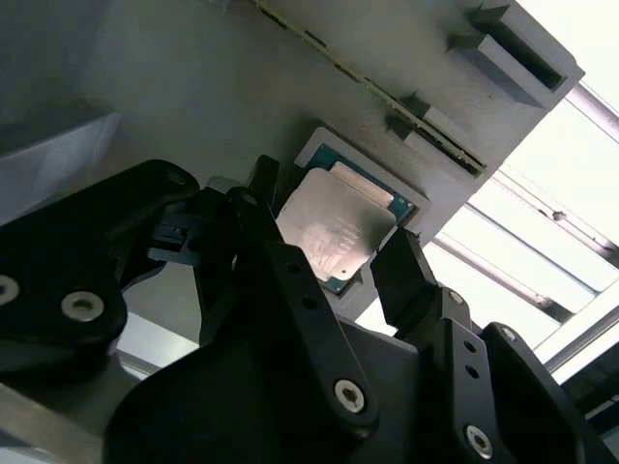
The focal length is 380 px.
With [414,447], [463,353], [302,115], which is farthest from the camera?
[302,115]

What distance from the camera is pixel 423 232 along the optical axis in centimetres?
17.6

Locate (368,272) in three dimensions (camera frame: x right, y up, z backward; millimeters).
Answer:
(29, -20, -185)

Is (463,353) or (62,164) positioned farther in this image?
(62,164)

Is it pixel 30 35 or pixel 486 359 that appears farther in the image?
pixel 30 35

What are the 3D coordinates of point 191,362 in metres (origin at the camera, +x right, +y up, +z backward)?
(-0.020, -0.023, -0.066)

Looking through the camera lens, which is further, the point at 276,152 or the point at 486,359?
the point at 276,152

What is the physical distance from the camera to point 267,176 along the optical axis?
5.25 inches

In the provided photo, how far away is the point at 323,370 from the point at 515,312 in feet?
0.600

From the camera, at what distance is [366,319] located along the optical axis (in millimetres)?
206

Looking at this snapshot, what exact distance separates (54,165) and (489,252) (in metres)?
0.189

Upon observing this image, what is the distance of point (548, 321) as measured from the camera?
210 mm

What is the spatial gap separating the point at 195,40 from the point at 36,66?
0.206 ft

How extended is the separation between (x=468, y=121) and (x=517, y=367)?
98mm

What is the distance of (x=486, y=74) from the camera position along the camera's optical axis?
143 millimetres

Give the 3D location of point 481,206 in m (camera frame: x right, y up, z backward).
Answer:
(0.081, 0.011, -0.178)

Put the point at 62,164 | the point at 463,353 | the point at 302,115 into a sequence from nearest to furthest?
the point at 463,353
the point at 62,164
the point at 302,115

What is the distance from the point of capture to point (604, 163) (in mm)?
170

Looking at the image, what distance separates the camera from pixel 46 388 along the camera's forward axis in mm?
55

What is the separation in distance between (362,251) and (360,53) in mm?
78

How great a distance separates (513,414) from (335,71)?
4.91 inches

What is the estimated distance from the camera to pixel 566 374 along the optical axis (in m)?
0.225

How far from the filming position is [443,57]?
0.469 feet
